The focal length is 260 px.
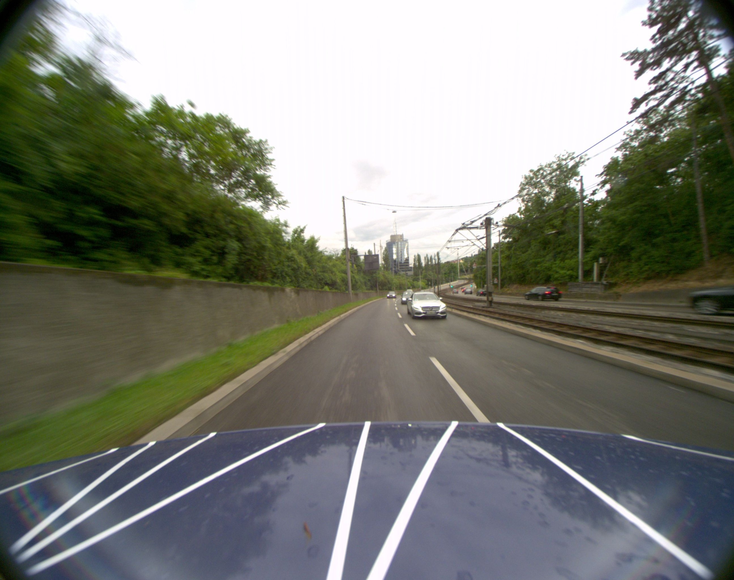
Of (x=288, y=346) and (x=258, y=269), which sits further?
(x=258, y=269)

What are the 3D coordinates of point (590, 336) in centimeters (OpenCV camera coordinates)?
(786, 153, 911)

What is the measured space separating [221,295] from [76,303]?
119 inches

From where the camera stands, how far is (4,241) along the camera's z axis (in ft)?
12.2

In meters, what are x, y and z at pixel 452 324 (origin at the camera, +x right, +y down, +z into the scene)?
(3.97, 1.48, 12.22)

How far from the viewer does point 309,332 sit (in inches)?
362

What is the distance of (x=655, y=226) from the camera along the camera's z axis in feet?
62.1

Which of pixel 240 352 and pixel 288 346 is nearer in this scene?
pixel 240 352

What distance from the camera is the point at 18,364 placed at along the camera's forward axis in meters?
2.64

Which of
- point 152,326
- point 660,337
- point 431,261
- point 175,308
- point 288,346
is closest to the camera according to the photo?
point 152,326

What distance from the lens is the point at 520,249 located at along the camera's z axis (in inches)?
1712

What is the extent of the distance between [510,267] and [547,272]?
12.9m

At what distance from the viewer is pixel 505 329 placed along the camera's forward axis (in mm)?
9309

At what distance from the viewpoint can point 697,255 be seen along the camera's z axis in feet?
59.3

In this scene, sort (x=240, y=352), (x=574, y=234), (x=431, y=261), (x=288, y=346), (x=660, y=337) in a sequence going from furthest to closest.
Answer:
(x=431, y=261) > (x=574, y=234) > (x=660, y=337) > (x=288, y=346) > (x=240, y=352)

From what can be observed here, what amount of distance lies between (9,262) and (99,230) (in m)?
1.29

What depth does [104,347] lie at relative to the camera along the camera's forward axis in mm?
3481

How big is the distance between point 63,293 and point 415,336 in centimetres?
825

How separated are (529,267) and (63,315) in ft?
135

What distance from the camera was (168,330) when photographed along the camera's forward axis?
4562mm

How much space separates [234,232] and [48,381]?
676cm

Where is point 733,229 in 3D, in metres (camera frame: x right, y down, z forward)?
(22.21, -3.84, 15.66)
